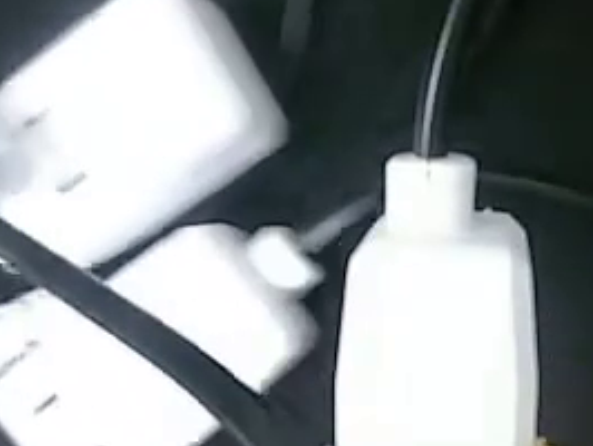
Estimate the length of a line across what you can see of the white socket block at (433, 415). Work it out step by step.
Real size ≈ 2.5 cm
Edges: (335, 415), (536, 415)
Apparent size = 536 - 335 = 201 px
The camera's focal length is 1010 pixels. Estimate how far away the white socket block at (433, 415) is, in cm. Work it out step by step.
Distance = focal length × real size / apparent size = 1010 × 2.5 / 201 = 12.6 cm
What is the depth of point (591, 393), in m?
0.18
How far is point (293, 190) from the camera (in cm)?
18.0
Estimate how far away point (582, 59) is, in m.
0.17
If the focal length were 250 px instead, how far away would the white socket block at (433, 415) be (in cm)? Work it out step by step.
Distance = focal length × real size / apparent size = 250 × 2.5 / 201 = 3.1 cm
